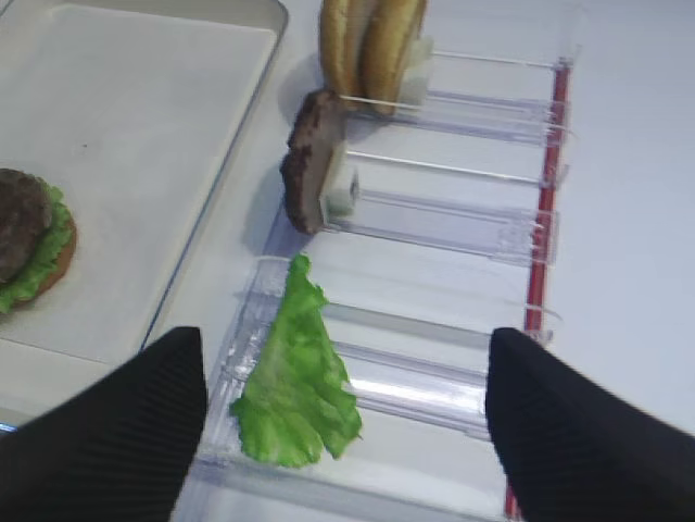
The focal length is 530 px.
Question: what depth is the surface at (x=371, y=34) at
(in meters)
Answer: ~0.341 m

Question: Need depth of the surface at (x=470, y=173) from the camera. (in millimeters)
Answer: ~384 mm

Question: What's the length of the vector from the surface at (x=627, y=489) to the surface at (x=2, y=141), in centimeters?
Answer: ~48.3 cm

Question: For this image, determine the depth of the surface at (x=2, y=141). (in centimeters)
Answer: ~42.1 cm

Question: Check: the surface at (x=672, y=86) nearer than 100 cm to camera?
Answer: yes

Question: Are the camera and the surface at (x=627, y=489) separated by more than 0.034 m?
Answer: yes

